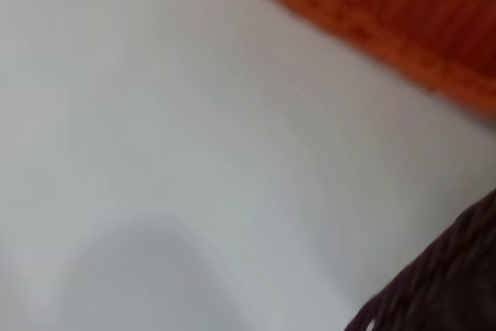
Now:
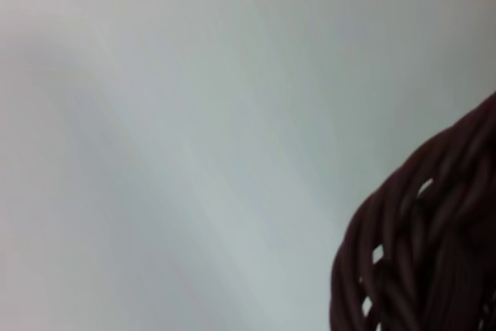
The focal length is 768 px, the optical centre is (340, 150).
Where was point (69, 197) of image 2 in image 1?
out of view
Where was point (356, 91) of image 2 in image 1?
[367, 251]
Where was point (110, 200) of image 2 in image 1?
out of view
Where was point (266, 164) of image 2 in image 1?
[307, 304]
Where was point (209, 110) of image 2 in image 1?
[268, 267]
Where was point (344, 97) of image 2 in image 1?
[359, 255]
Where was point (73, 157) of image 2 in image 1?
[175, 303]
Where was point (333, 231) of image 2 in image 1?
out of view
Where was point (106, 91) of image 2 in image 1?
[198, 257]
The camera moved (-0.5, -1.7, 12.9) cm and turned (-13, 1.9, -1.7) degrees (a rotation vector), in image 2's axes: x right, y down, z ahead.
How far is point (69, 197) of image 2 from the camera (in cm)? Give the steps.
Match in image 1: out of view, so can't triangulate
Estimated depth ≈ 27.0 cm
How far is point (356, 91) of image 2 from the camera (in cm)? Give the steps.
Match in image 1: (367, 251)
Lens distortion: small
With the camera's turn undone = (367, 251) rotated by (13, -1.9, 1.7) degrees = (341, 76)
Shift in x = 341 - 356 = -15 px
Pixels from centre = 341 - 340 = 1 px
Depth = (focal length · move right - pixels from centre · move ahead) / shift = (768 · (-0.5) - 1 · 12.9) / (-15) = (-384 - 12.9) / (-15) = -396.9 / (-15) = 26.5 cm
